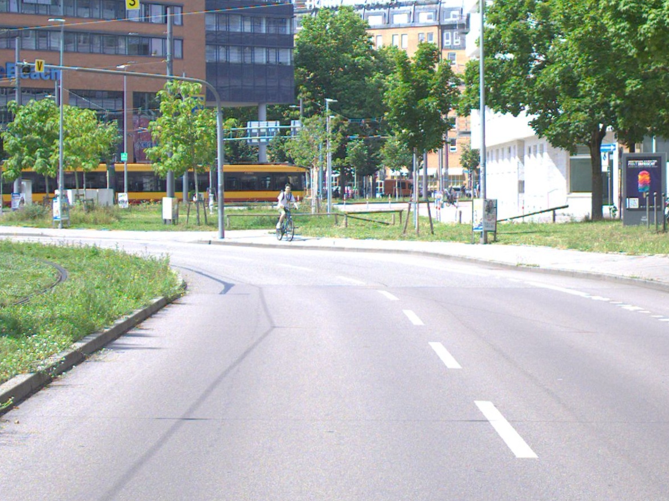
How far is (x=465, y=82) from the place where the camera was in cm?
6189

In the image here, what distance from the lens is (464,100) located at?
6134 cm

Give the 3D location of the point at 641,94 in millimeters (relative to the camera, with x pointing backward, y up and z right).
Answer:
(-56626, 4496, 8869)

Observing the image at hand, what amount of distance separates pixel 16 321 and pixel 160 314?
11.1 feet

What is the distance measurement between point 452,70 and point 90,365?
1811 inches

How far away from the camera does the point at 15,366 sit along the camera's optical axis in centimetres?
1464

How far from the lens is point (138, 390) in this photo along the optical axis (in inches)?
567

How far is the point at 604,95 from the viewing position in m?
63.2

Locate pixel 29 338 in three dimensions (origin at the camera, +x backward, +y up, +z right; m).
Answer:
(-16.70, -0.75, -2.59)

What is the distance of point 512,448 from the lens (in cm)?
1163

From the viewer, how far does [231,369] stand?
16.1 metres

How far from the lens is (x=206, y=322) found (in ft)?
71.8

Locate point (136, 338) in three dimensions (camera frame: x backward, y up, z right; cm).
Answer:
(-1912, -85, -193)

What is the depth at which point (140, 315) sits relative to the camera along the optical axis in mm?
21520

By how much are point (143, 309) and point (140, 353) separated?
440cm

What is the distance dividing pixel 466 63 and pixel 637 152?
1804 centimetres

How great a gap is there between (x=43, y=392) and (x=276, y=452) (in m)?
3.40
